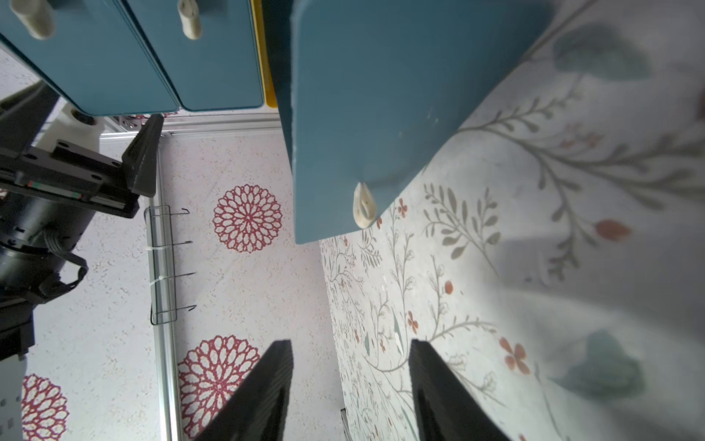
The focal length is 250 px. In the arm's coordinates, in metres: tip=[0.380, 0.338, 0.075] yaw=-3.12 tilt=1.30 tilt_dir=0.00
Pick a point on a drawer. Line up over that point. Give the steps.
Drawer: at (211, 66)
Spot straight below the gripper: (480, 322)
Offset right in the image ≈ -0.172 m
Offset up in the image ≈ 0.101 m
Image right, in the arm's axes = (cos(yaw), sin(yaw)) = (cos(-3.12), sin(-3.12)) = (-1.000, -0.022)
Image up, in the arm's axes = (-sin(yaw), cos(yaw)) = (0.022, -1.000)
Move = offset right * image right + offset up * image up = -0.172 * (-1.000, -0.022) + 0.101 * (0.022, -1.000) = (0.174, -0.097) m
Goal = tip + move = (0.380, 0.338) + (0.174, -0.097) = (0.554, 0.241) m
Length of the move = sqrt(0.174^2 + (-0.097)^2) = 0.199 m
Lined up before moving (within 0.02 m)? 0.199 >= 0.02, so no
